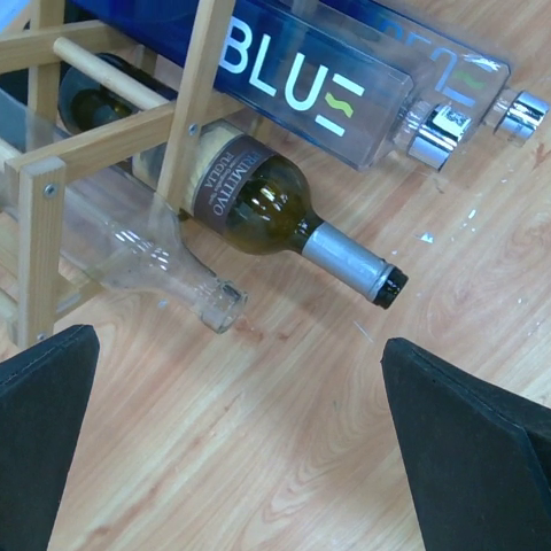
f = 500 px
> If a push sent the silver cap located at column 440, row 134 sliding away from the dark green wine bottle located at column 247, row 189, which direction would it head from the camera's viewpoint, right or left?
Right
> If I'm looking into the lens and want the silver cap located at column 440, row 134 moved next to the dark green wine bottle located at column 247, row 189, do I move it to my right or left?
Right
